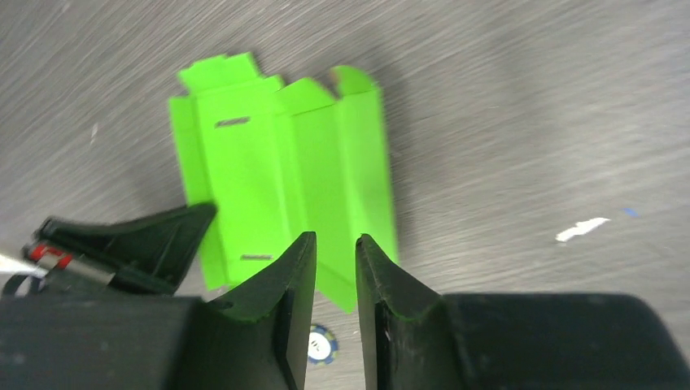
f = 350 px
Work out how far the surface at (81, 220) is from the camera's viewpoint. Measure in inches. 16.2
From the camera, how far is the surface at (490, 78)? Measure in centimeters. 22.1
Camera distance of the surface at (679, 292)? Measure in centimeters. 20.9
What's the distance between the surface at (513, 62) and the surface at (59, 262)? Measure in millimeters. 314
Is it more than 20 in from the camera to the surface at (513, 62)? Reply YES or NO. NO
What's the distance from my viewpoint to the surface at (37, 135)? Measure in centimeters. 40.6
